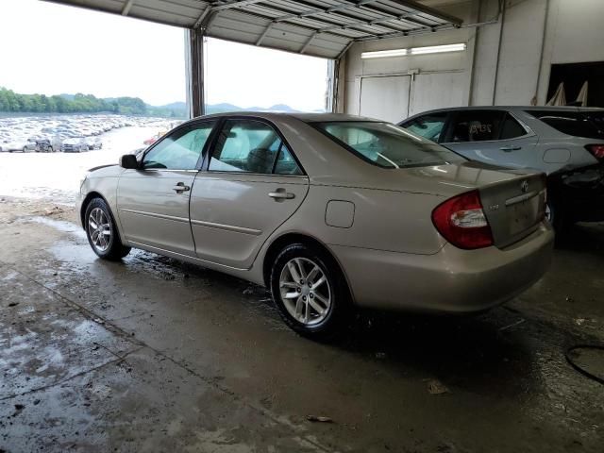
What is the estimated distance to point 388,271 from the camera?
8.62ft

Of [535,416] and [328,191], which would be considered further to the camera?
[328,191]

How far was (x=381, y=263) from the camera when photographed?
8.67ft

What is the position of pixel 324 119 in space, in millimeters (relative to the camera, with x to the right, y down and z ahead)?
(166, -800, 3449)

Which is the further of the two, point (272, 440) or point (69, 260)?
point (69, 260)

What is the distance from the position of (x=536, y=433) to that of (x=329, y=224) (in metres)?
1.51

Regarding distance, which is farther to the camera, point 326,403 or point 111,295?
point 111,295

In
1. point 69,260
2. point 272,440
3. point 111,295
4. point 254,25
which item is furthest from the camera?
point 254,25

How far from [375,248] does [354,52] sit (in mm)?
11713

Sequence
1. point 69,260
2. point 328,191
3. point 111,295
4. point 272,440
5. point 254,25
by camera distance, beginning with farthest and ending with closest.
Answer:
point 254,25 → point 69,260 → point 111,295 → point 328,191 → point 272,440

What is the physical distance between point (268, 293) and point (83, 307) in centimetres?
149

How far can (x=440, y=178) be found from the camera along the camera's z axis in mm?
2648

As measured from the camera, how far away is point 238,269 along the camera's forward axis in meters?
3.51

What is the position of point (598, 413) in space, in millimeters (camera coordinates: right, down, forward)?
(1512, 954, 2352)

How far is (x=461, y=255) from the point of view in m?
2.44

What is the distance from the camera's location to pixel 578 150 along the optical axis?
5.10m

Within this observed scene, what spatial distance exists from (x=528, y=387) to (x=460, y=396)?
17.0 inches

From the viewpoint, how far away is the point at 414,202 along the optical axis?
2.54m

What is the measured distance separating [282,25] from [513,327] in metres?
9.18

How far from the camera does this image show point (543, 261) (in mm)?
2930

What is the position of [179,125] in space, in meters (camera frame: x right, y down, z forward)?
(-1.10, -0.91, 4.14)

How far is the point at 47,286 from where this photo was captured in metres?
4.09

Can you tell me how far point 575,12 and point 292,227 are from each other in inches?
358
